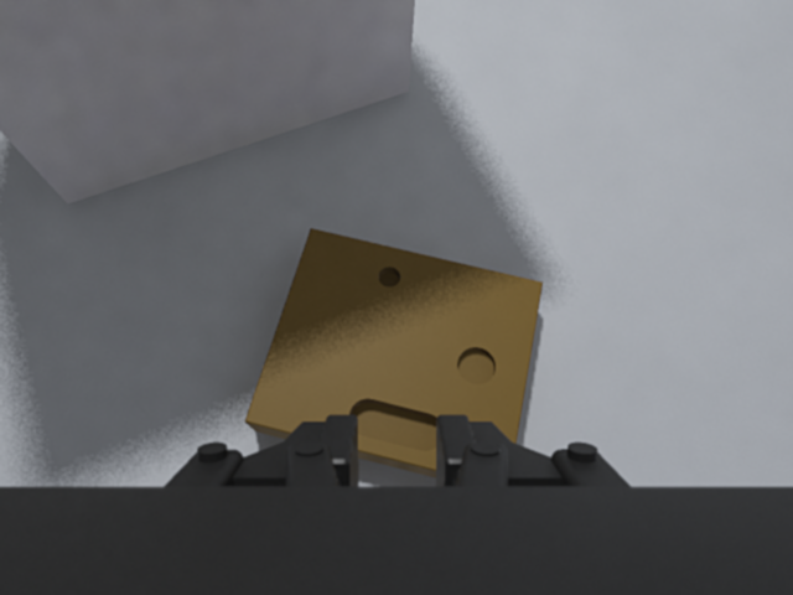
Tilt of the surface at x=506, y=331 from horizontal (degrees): 0
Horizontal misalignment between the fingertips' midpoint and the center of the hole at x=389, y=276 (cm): 8
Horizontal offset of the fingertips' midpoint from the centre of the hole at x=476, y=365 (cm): 5
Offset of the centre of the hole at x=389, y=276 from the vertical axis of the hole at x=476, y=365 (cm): 5
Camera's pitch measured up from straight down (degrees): 22
